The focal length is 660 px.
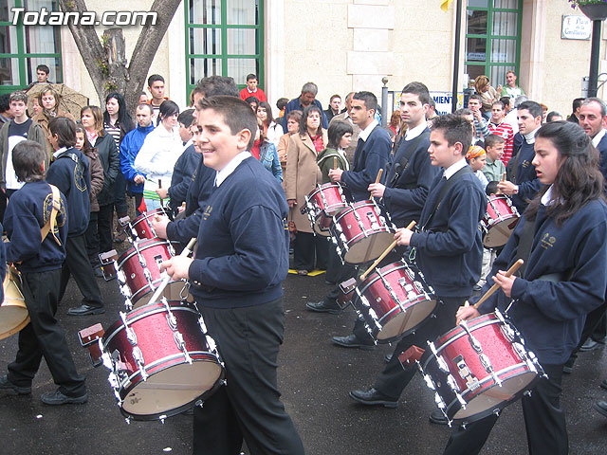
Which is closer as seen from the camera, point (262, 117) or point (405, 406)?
point (405, 406)

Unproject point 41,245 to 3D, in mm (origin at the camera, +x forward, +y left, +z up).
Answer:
(4504, 1777, -119)

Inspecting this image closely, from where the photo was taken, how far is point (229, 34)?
46.5 feet

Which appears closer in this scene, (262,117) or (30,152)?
(30,152)

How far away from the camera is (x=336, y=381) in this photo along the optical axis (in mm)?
5020

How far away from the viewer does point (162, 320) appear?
2955 mm

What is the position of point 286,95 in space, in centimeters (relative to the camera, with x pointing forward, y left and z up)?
(1409, 35, 281)

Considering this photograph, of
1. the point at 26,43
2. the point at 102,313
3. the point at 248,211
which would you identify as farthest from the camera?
the point at 26,43

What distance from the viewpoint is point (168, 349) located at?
2887 millimetres

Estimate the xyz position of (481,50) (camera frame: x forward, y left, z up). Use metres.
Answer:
(16.62, -4.45, 4.43)

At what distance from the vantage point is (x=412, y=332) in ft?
14.5

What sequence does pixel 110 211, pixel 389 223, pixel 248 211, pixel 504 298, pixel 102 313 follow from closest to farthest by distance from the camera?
pixel 248 211 < pixel 504 298 < pixel 389 223 < pixel 102 313 < pixel 110 211

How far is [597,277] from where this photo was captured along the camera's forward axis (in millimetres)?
3045

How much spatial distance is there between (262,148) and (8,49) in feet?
25.9

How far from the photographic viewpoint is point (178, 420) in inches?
175

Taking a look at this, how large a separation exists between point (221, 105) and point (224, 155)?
0.76 ft

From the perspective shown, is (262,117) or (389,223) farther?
(262,117)

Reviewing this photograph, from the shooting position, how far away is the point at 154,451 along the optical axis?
4.01 meters

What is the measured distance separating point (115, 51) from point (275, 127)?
2.51 m

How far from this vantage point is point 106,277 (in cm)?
513

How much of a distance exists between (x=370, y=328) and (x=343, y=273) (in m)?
2.28

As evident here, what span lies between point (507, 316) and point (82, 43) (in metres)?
8.05

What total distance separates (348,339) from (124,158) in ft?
13.9
